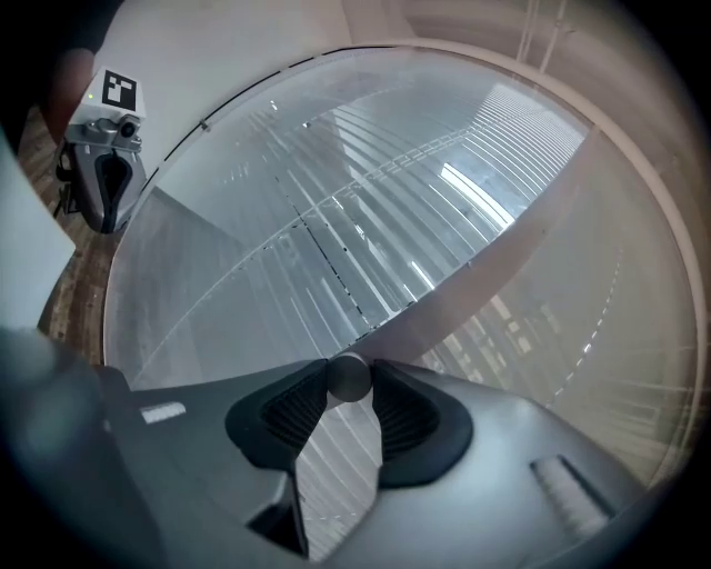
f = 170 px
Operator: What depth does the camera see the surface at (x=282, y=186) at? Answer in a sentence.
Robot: The surface at (x=282, y=186) lies at roughly 21.4 cm from the camera.
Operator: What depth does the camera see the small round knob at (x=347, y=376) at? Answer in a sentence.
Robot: The small round knob at (x=347, y=376) lies at roughly 10.4 cm from the camera.
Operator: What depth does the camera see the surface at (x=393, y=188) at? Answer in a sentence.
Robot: The surface at (x=393, y=188) lies at roughly 17.1 cm from the camera.
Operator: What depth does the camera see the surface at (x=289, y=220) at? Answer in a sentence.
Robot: The surface at (x=289, y=220) lies at roughly 19.0 cm from the camera.
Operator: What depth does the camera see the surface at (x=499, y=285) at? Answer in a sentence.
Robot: The surface at (x=499, y=285) lies at roughly 10.2 cm from the camera.
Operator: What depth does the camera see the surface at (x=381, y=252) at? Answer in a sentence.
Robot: The surface at (x=381, y=252) lies at roughly 15.0 cm from the camera.
